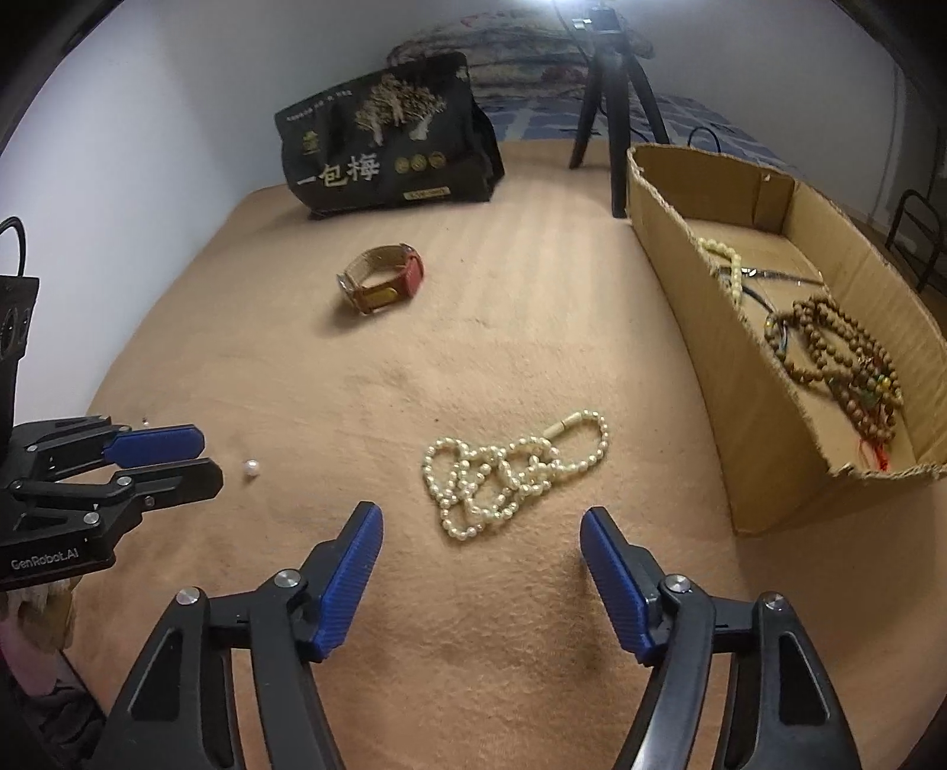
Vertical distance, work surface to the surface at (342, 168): 0.053 m
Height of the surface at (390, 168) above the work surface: 0.043 m
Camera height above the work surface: 0.137 m
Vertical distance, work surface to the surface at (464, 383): 0.000 m
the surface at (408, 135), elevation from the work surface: 0.073 m
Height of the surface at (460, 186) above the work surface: 0.015 m
